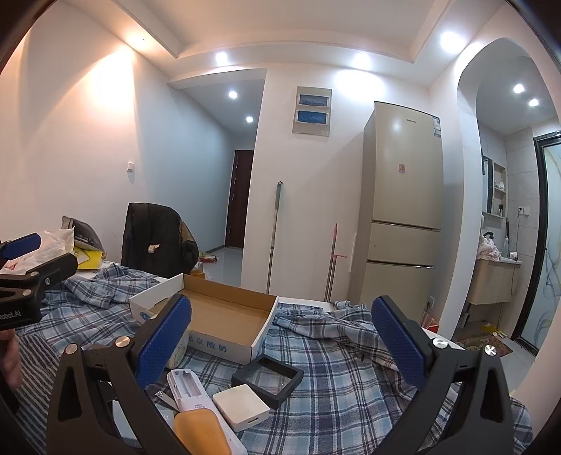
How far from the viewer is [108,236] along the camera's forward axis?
62.57 inches

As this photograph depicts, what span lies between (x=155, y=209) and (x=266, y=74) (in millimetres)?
1651

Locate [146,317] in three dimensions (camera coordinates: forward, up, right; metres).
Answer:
(0.294, -0.143, -0.226)

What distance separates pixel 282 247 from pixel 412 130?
1.375 meters

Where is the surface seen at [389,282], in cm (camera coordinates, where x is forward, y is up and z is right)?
(123.8, -31.6, 71.0)

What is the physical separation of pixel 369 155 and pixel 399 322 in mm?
1537

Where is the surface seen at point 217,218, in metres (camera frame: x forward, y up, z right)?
(4.193, 0.304, -1.234)

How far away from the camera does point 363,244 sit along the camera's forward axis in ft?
4.696

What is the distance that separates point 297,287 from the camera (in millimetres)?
1818

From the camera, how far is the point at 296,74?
167.4 centimetres

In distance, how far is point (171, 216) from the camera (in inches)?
59.35

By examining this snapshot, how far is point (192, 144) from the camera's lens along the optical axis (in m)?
2.854

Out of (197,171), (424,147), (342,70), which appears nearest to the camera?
(424,147)

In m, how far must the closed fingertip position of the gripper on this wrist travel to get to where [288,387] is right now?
0.170

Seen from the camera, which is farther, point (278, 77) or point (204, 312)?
point (278, 77)

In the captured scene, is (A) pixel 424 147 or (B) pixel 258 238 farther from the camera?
(B) pixel 258 238

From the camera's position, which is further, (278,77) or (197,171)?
(197,171)

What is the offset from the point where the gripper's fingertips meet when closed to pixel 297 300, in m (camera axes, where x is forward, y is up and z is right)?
(0.414, -0.139, 0.046)

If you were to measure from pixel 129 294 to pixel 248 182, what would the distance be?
4342mm

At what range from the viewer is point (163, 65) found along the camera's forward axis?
1602 mm

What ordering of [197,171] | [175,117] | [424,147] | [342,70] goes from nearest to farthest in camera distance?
[424,147]
[342,70]
[175,117]
[197,171]

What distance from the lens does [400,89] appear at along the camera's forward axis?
1.525 metres

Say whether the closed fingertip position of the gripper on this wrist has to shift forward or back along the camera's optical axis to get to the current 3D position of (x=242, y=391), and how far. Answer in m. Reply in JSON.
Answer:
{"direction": "forward", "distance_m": 0.064}

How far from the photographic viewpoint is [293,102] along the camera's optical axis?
1.710 metres

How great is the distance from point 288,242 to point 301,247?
4.83 inches

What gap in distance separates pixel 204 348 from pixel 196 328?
0.234ft

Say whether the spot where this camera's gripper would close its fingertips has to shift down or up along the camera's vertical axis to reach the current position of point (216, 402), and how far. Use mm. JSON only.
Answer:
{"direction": "down", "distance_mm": 144}
